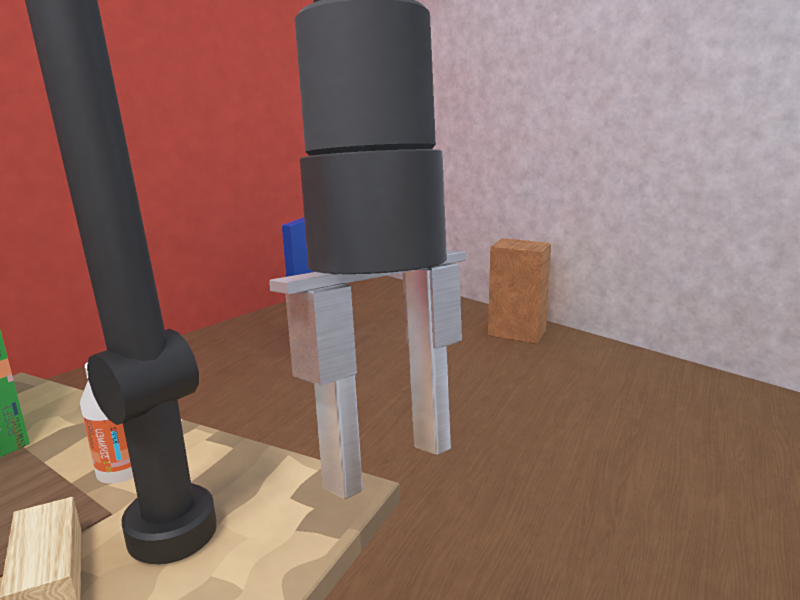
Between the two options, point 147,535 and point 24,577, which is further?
point 147,535

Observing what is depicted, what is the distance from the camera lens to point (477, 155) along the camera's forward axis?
3.451 m

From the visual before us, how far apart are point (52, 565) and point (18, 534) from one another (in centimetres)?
6.4

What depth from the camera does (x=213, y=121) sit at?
3209mm

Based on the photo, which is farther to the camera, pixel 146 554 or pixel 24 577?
pixel 146 554

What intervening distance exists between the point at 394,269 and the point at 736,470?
2.225 m

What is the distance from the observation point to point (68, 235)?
9.298ft

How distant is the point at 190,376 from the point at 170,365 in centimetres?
2.3

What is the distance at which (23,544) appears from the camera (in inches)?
22.04

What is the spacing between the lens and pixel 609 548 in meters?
1.811

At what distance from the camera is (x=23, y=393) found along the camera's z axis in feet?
3.013

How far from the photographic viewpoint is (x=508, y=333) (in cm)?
318.5

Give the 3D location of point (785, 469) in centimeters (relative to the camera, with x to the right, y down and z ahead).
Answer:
(129.6, 57.0, 213.8)

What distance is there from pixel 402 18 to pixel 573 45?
291.4 centimetres

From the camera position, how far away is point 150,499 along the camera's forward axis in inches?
23.06

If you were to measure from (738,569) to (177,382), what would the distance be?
174.2 cm

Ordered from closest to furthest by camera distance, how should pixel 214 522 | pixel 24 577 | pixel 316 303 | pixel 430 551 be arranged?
1. pixel 316 303
2. pixel 24 577
3. pixel 214 522
4. pixel 430 551

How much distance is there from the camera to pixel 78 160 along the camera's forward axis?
48.9 cm

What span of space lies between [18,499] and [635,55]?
279.5cm

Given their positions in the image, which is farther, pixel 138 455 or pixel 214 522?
pixel 214 522

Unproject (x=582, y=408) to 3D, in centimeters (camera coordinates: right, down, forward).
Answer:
(73.0, 43.4, 254.5)

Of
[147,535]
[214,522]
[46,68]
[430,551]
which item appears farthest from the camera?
[430,551]

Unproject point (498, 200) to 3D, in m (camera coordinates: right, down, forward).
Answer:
(0.532, -0.537, 3.433)
